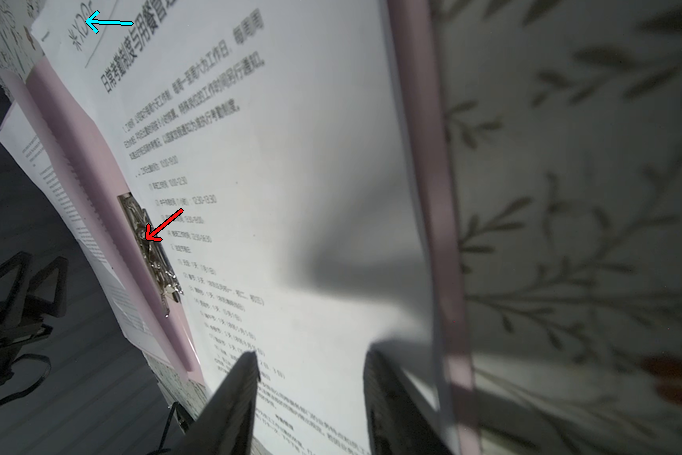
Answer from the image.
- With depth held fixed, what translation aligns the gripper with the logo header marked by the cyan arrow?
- 0.102 m left, 0.107 m up
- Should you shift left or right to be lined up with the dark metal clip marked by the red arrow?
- left
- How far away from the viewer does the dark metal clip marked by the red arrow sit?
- 0.203 m
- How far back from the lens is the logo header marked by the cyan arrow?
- 0.123 m
